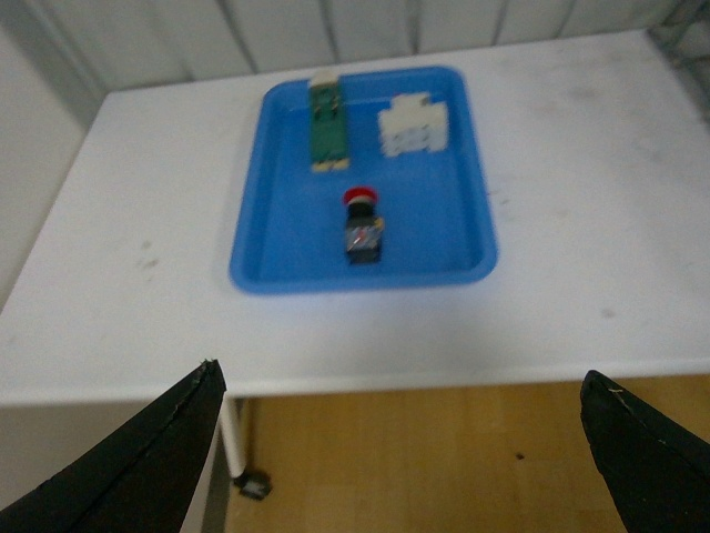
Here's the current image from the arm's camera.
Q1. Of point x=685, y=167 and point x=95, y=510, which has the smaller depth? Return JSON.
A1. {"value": "point x=95, y=510"}

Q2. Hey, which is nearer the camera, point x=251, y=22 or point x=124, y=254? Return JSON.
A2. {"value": "point x=124, y=254"}

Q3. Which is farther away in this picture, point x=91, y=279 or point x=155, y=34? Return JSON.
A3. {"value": "point x=155, y=34"}

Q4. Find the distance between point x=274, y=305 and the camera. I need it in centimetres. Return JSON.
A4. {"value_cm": 45.0}

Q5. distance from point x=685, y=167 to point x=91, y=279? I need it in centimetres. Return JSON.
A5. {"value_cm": 66.0}

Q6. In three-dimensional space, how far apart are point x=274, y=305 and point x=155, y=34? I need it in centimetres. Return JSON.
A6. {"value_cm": 44.6}

